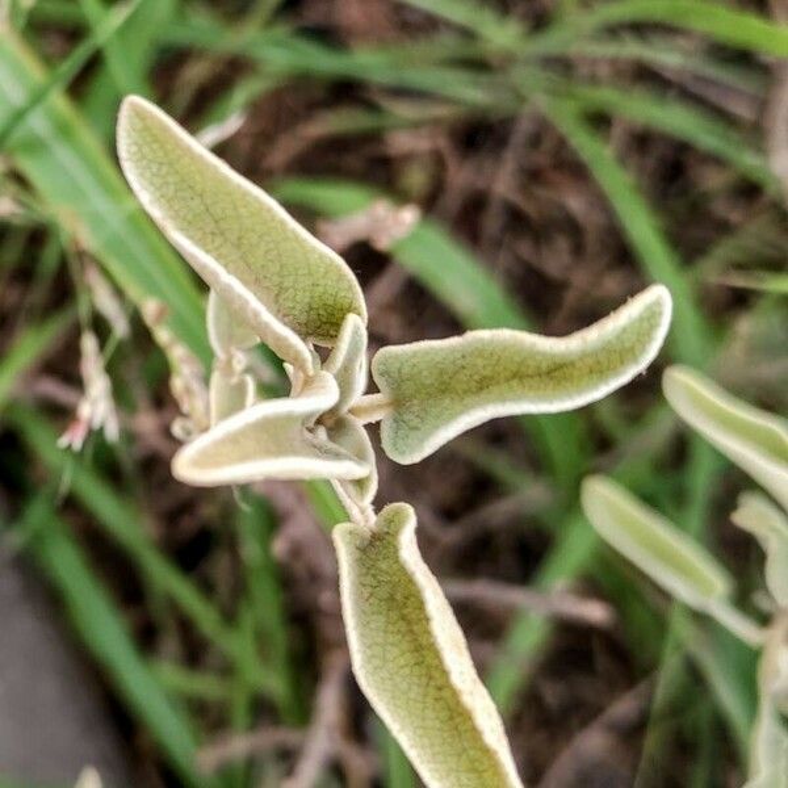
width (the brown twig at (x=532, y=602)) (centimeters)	0.3
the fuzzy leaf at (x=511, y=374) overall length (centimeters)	3.1
